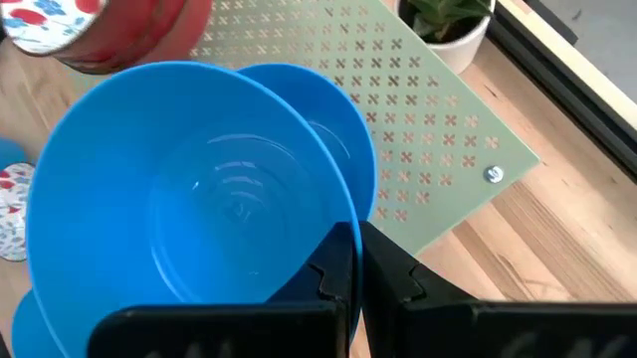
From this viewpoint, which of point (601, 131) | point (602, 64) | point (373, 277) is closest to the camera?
point (373, 277)

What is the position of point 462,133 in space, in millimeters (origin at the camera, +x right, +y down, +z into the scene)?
(77, -27, 182)

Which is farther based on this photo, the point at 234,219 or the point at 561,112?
the point at 561,112

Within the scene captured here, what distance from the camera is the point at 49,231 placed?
11.2 centimetres

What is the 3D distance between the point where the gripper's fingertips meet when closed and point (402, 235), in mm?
86

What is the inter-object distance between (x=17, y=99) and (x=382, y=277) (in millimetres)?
652

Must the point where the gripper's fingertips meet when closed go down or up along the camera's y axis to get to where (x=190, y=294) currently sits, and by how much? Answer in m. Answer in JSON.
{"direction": "down", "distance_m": 0.032}

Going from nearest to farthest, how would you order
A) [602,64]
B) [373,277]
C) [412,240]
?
[373,277] < [412,240] < [602,64]

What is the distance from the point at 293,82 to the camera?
6.50 inches

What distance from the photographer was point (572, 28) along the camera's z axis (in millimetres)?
1027

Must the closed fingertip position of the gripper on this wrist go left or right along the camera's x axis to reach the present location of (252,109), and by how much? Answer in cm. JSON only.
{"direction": "left", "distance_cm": 3.7}

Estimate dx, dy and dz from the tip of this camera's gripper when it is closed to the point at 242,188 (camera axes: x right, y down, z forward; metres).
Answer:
(-0.046, -0.015, 0.030)

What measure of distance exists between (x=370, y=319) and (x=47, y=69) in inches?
24.05

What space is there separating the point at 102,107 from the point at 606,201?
14.16 inches

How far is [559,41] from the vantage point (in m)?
0.290

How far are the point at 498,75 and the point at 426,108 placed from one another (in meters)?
0.167

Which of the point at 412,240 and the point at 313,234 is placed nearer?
the point at 313,234

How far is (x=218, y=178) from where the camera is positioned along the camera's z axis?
141mm

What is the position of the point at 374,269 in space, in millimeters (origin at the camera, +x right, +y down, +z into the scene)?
(11, 21, 74)

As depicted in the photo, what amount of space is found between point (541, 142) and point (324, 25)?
223 mm

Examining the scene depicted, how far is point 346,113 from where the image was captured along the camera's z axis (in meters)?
0.159

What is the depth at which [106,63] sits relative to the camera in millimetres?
181

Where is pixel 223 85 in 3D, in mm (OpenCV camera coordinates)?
(-33, -31, 105)

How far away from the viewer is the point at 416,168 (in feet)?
0.616

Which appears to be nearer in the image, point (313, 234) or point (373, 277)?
point (373, 277)

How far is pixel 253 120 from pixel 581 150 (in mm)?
298

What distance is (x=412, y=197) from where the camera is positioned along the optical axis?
18.7 cm
